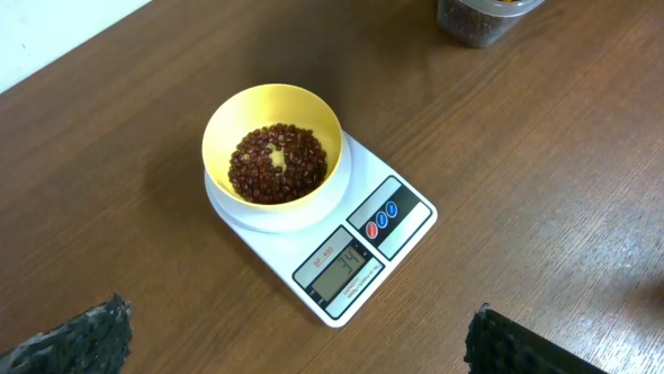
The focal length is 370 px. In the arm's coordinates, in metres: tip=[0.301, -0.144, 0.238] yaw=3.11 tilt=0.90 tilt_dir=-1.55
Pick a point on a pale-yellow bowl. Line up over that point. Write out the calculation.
Pale-yellow bowl: pixel (275, 104)
Going straight down, the gripper lands at: (319, 356)
Gap right in the picture ≈ -0.039 m
Gap up in the picture ≈ 0.218 m
Picture right, in the arm's axes = (cos(yaw), sin(yaw)) = (cos(3.11), sin(3.11)) = (-1.000, 0.032)
Picture up, in the arm's axes = (-sin(yaw), cos(yaw)) = (-0.032, -1.000)
Move = gap right × picture right + gap up × picture up = -0.039 × (-1.000, 0.032) + 0.218 × (-0.032, -1.000) = (0.032, -0.219) m
New position = tip + move = (0.301, -0.144) + (0.032, -0.219) = (0.333, -0.363) m
Distance to move = √(0.032² + (-0.219)²) = 0.221 m
Lined up to begin with (within 0.02 m)? 0.221 ≥ 0.02, so no
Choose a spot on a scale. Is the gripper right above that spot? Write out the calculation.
Scale: pixel (332, 258)
Going straight down, the gripper lands at: (319, 356)
Gap right in the picture ≈ 0.013 m
Gap up in the picture ≈ 0.081 m
Picture right, in the arm's axes = (cos(yaw), sin(yaw)) = (cos(3.11), sin(3.11)) = (-1.000, 0.032)
Picture up, in the arm's axes = (-sin(yaw), cos(yaw)) = (-0.032, -1.000)
Move = gap right × picture right + gap up × picture up = 0.013 × (-1.000, 0.032) + 0.081 × (-0.032, -1.000) = (-0.016, -0.081) m
New position = tip + move = (0.301, -0.144) + (-0.016, -0.081) = (0.285, -0.225) m
Distance to move = √((-0.016)² + (-0.081)²) = 0.083 m
Lined up (within 0.02 m)? 0.083 ≥ 0.02, so no
